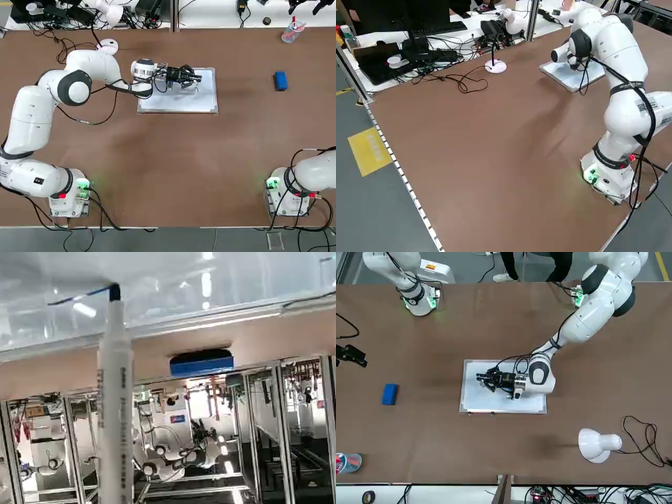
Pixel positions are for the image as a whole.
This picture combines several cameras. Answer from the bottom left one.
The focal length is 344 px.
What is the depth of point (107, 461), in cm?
13.3
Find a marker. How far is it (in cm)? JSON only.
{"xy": [113, 444], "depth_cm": 13.1}
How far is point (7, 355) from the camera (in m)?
0.260
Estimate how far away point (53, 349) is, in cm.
25.9
